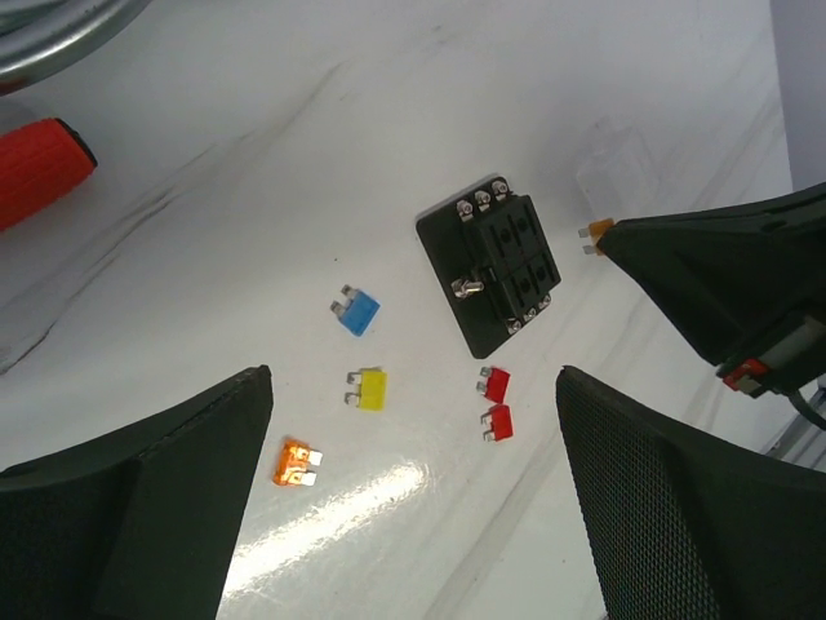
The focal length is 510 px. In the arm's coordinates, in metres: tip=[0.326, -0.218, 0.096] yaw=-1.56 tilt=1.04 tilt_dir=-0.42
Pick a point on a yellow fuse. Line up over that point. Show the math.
Yellow fuse: pixel (371, 380)
Where the gripper would land: (280, 357)
Error right in the image ≈ 0.045 m
Error up in the image ≈ -0.012 m
Image right, in the arm's axes = (cos(yaw), sin(yaw)) = (cos(-1.56), sin(-1.56)) = (0.011, -1.000)
Image up, in the arm's axes = (-sin(yaw), cos(yaw)) = (1.000, 0.011)
Move = error right × image right + error up × image up = 0.045 × (0.011, -1.000) + (-0.012) × (1.000, 0.011) = (-0.012, -0.045) m
Goal = tip + move = (0.326, -0.218) + (-0.012, -0.045) = (0.314, -0.263) m
Distance to move = √((-0.012)² + (-0.045)²) = 0.047 m
Already lined up (within 0.02 m)? 0.047 ≥ 0.02, so no
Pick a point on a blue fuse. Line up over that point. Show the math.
Blue fuse: pixel (359, 309)
Where the gripper would land: (280, 357)
Error right in the image ≈ 0.038 m
Error up in the image ≈ 0.022 m
Image right, in the arm's axes = (cos(yaw), sin(yaw)) = (cos(-1.56), sin(-1.56)) = (0.011, -1.000)
Image up, in the arm's axes = (-sin(yaw), cos(yaw)) = (1.000, 0.011)
Move = error right × image right + error up × image up = 0.038 × (0.011, -1.000) + 0.022 × (1.000, 0.011) = (0.022, -0.038) m
Goal = tip + move = (0.326, -0.218) + (0.022, -0.038) = (0.348, -0.256) m
Distance to move = √(0.022² + (-0.038)²) = 0.044 m
Already lined up (within 0.02 m)? 0.044 ≥ 0.02, so no
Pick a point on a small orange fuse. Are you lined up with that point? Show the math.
Small orange fuse: pixel (297, 455)
Where the gripper would land: (280, 357)
Error right in the image ≈ 0.008 m
Error up in the image ≈ -0.044 m
Image right, in the arm's axes = (cos(yaw), sin(yaw)) = (cos(-1.56), sin(-1.56)) = (0.011, -1.000)
Image up, in the arm's axes = (-sin(yaw), cos(yaw)) = (1.000, 0.011)
Move = error right × image right + error up × image up = 0.008 × (0.011, -1.000) + (-0.044) × (1.000, 0.011) = (-0.044, -0.008) m
Goal = tip + move = (0.326, -0.218) + (-0.044, -0.008) = (0.282, -0.226) m
Distance to move = √((-0.044)² + (-0.008)²) = 0.045 m
Lined up (within 0.02 m)? 0.045 ≥ 0.02, so no
